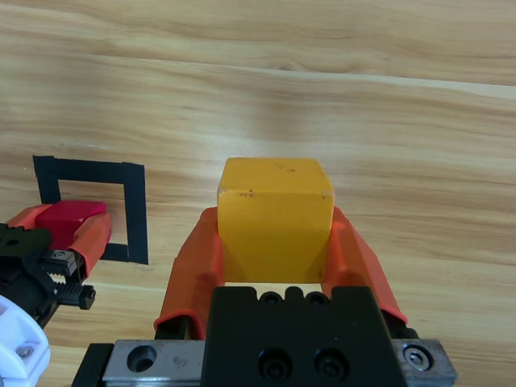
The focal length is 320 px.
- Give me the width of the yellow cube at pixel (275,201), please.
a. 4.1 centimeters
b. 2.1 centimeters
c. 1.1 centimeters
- a
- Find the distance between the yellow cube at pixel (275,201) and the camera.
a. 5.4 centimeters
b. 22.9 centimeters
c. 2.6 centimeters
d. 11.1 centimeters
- d
